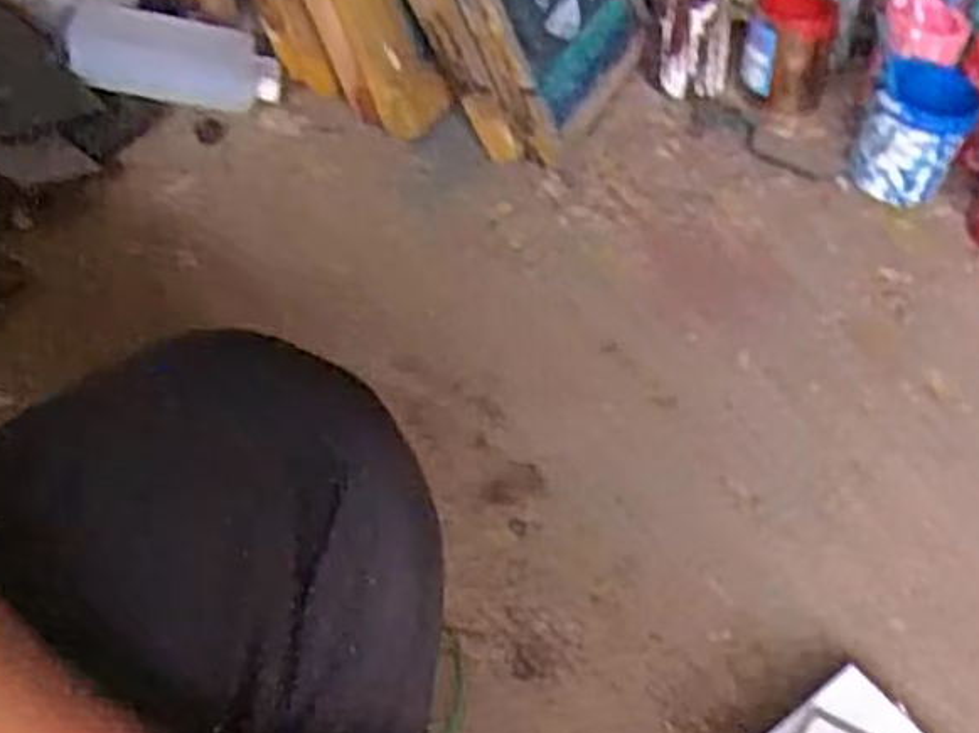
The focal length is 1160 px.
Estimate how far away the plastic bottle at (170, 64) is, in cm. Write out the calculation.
Edges: (63, 36), (279, 78)
Physical span ~ 25.2 cm
Apparent span = sqrt((279 - 63)**2 + (78 - 36)**2) = 220 px
Depth = focal length * physical span / apparent span = 1160 * 25.2 / 220 = 132.9 cm
